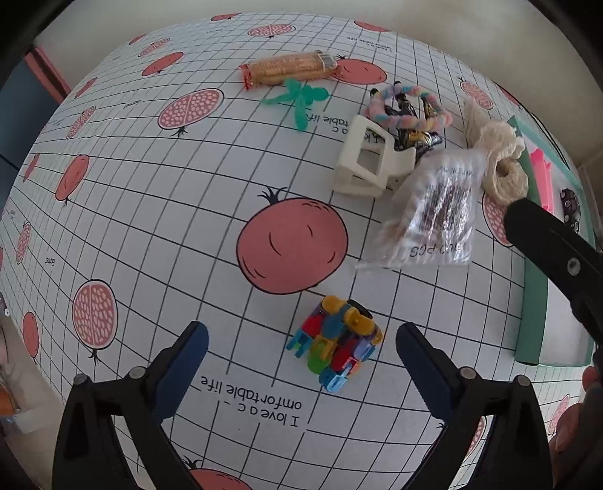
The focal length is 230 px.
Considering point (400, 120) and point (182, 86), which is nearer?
point (400, 120)

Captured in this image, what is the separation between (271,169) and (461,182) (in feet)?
0.391

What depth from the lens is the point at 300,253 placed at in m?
0.135

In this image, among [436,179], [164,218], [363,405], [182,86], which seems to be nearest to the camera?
[436,179]

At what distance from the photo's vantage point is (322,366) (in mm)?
95

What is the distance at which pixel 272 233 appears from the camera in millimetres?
138

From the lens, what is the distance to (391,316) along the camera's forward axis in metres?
0.127

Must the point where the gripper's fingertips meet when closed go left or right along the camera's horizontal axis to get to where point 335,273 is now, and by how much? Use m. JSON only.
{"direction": "right", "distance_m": 0.020}

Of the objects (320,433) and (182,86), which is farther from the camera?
(182,86)

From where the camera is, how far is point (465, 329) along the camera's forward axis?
125 millimetres

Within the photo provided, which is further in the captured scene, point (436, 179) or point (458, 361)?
point (458, 361)

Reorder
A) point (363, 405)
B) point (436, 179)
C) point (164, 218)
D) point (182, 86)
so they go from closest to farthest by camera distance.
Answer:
point (436, 179) < point (363, 405) < point (164, 218) < point (182, 86)

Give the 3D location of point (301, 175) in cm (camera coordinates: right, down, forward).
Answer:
(0.0, -5.4, 14.7)

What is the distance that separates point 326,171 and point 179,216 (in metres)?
0.105

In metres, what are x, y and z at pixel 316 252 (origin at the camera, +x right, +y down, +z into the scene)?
(0.009, -0.002, 0.136)

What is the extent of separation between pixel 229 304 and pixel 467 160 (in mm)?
158

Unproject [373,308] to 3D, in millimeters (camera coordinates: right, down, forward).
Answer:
(43, 31, 129)

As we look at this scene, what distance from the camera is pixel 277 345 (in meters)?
0.124

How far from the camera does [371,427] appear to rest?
0.366ft

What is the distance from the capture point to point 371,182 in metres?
0.123

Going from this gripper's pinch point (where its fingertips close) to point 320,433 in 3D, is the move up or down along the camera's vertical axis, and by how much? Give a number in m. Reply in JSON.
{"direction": "down", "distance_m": 0.075}

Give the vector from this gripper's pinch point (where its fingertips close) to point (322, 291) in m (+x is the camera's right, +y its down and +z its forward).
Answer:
(0.012, -0.015, 0.000)

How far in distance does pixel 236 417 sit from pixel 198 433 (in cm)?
3.5

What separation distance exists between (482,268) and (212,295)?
190 millimetres

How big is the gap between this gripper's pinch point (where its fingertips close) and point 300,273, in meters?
0.025

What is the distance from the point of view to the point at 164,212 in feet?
0.464

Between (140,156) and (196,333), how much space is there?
0.170 m
